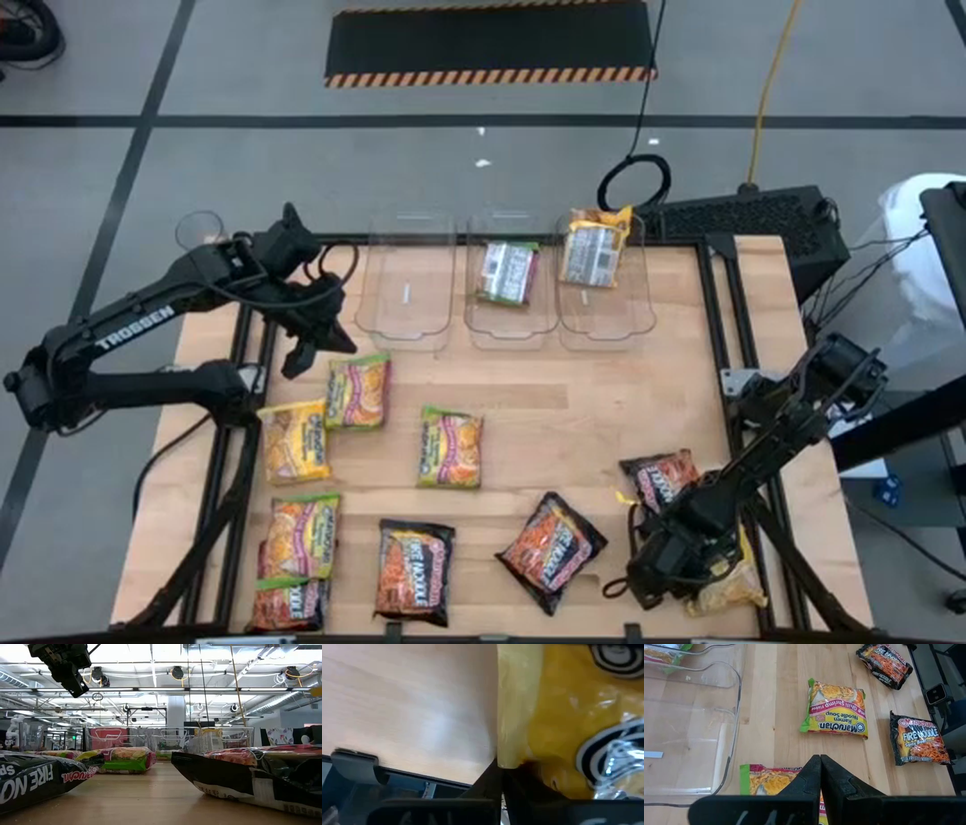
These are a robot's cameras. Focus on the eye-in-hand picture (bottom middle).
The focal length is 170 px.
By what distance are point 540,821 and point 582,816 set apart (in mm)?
17

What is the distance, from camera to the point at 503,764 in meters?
0.086

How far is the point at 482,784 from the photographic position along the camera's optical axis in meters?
0.068

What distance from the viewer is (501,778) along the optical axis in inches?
3.13

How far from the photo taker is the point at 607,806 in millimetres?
34

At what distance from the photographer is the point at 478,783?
0.227ft

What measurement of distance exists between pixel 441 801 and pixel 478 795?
0.086 ft

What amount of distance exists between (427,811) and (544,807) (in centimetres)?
3.1

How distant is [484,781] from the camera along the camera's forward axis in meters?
0.071

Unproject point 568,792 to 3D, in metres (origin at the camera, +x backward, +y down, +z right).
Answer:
(-0.067, 0.024, 0.035)

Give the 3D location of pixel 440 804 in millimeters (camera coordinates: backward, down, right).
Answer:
(-34, 15, -9)

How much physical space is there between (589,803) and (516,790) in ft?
0.128

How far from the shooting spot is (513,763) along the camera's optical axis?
0.275ft

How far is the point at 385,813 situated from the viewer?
0.115ft

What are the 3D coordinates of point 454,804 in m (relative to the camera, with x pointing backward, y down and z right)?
(-0.034, 0.015, -0.006)

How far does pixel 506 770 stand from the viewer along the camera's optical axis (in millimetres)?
86
